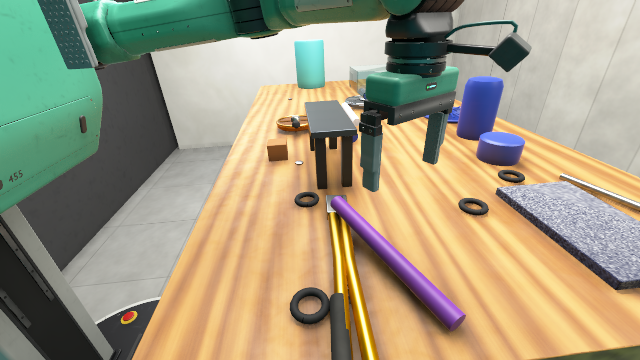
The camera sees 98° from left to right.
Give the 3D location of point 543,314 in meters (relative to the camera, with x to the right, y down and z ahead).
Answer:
(0.289, 0.174, 0.364)

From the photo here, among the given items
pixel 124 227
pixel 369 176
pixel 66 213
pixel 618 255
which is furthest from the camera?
pixel 124 227

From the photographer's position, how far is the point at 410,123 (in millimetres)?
1075

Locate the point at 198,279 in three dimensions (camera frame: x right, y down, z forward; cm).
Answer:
(-19.1, 15.6, 44.2)

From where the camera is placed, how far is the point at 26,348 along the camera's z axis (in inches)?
22.50

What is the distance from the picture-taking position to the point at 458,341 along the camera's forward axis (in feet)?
1.111

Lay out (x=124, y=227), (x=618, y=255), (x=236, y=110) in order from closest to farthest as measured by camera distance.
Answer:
1. (x=618, y=255)
2. (x=124, y=227)
3. (x=236, y=110)

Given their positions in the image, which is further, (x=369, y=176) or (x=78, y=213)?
(x=78, y=213)

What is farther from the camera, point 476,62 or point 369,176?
point 476,62

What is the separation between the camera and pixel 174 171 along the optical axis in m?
2.551

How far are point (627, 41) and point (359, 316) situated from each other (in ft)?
6.400

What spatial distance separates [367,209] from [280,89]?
1.411 metres

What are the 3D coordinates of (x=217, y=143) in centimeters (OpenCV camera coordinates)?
(-110.6, -39.4, 303.9)

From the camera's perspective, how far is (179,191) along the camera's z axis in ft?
7.291

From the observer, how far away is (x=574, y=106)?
165.1cm

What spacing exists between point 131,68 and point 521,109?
3.067 m

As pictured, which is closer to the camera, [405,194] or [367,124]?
[367,124]

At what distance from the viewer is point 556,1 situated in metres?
1.705

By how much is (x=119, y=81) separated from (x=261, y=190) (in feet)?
7.161

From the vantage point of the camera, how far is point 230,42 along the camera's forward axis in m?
2.600

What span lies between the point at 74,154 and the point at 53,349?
0.473 meters

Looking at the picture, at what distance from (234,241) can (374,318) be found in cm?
28.1

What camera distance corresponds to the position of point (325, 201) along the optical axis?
623mm
